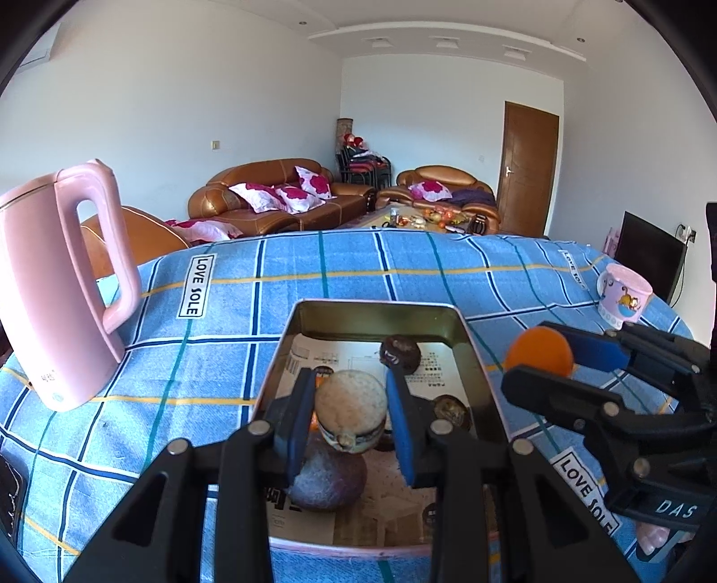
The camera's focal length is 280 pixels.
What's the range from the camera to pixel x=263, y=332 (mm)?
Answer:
Roughly 269 mm from the viewpoint.
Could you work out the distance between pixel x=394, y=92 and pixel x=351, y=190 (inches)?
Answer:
Just about 76.8 in.
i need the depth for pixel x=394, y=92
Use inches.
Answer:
Its depth is about 126.0 in.
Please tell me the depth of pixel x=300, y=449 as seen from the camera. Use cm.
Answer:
Close to 8.1 cm.
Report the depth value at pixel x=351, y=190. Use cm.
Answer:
The depth is 318.8 cm.
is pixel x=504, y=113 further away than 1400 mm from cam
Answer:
Yes.
